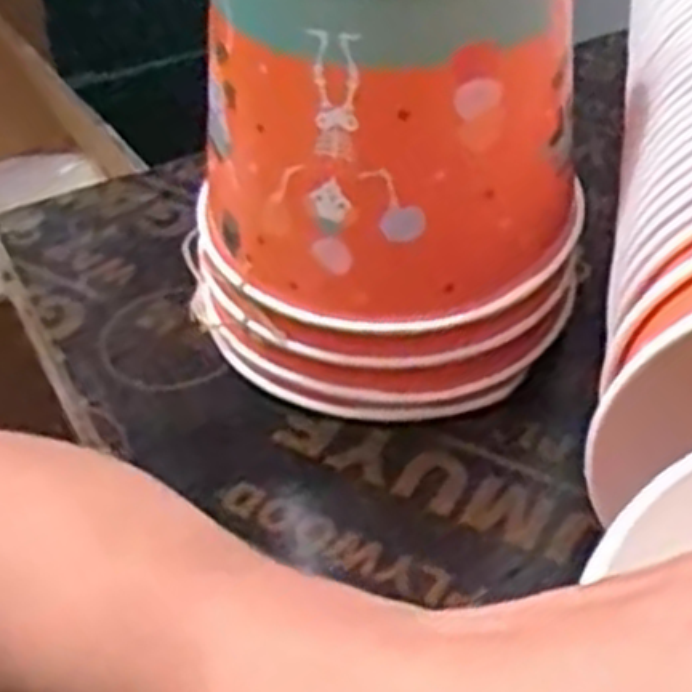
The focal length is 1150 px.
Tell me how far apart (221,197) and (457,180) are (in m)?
0.106

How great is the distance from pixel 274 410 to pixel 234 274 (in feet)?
0.203

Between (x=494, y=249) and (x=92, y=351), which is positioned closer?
(x=494, y=249)

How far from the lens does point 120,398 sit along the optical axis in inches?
20.10

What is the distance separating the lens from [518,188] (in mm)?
428

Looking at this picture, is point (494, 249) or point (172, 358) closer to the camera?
point (494, 249)

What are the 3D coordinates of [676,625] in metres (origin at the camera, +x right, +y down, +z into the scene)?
(0.054, 0.045, 0.187)

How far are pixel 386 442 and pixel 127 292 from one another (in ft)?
0.521

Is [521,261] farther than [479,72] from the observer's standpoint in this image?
Yes

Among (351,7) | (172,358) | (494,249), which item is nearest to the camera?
(351,7)

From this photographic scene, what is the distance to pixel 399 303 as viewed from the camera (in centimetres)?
44.2

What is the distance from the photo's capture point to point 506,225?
0.434 meters

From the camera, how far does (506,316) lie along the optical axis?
1.525 feet

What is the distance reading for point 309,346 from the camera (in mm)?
466

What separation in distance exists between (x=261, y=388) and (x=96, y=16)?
88.0 cm

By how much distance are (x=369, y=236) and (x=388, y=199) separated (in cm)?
1.9

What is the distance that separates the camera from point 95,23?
1.267 m

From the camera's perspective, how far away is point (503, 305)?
0.460 m

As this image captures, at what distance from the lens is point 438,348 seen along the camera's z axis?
1.513 ft

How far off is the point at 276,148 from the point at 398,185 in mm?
48

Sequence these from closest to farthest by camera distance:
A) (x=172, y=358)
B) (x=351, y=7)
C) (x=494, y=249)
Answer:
(x=351, y=7) → (x=494, y=249) → (x=172, y=358)

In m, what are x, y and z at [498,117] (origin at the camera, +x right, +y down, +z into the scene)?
(0.055, -0.082, 0.404)

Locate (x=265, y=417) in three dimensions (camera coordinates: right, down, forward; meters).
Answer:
(-0.033, 0.029, 0.491)
